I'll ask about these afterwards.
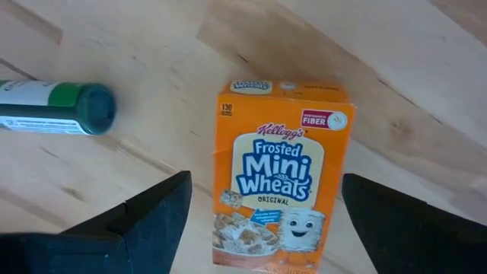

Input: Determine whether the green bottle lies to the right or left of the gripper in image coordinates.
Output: left
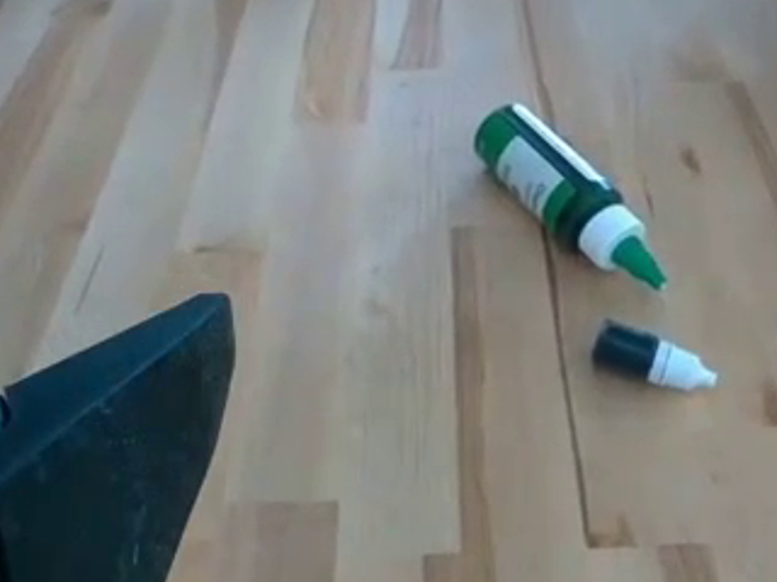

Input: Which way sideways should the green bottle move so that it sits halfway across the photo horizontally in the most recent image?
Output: left
